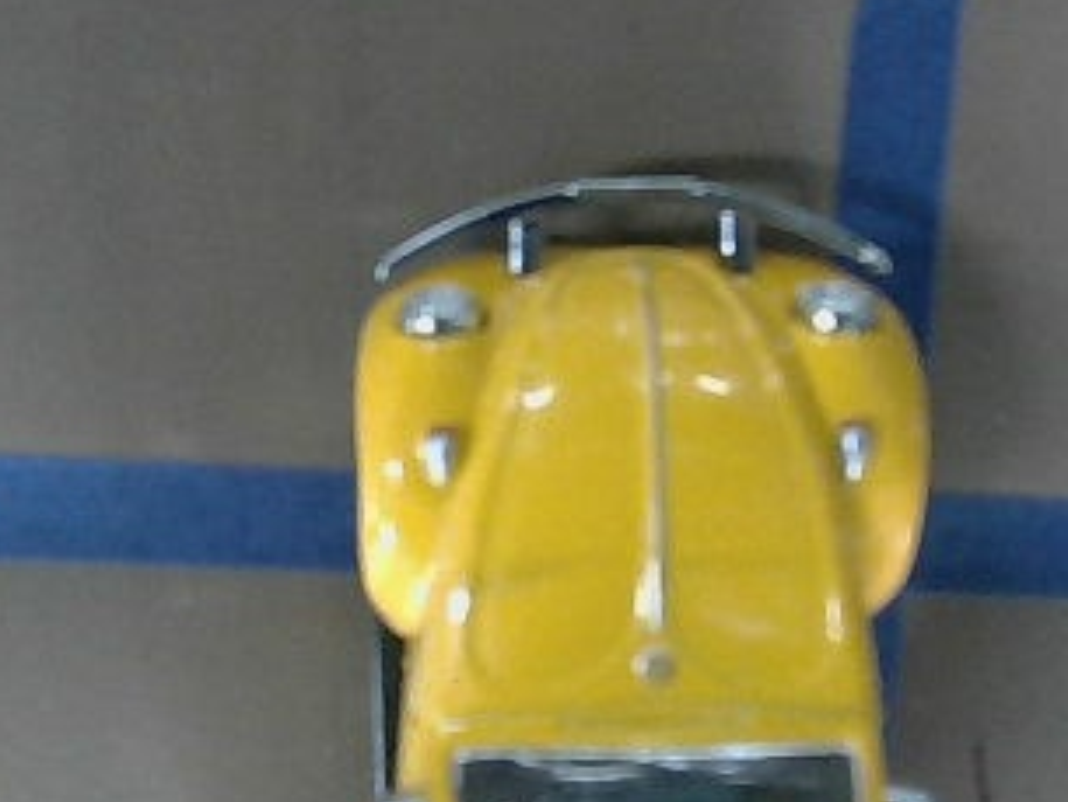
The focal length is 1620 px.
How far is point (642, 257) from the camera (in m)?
0.135
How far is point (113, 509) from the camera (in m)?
0.156
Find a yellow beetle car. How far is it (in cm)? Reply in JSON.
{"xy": [642, 429], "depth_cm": 13.0}
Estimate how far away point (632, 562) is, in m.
0.128
